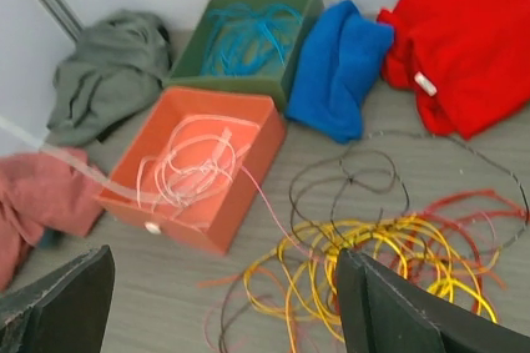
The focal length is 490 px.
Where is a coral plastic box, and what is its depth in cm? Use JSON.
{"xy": [188, 119], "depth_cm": 72.6}
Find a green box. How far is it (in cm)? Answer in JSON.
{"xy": [274, 84], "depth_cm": 61.8}
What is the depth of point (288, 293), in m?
0.521
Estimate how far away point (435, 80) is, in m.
0.534
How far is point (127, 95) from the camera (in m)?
0.788
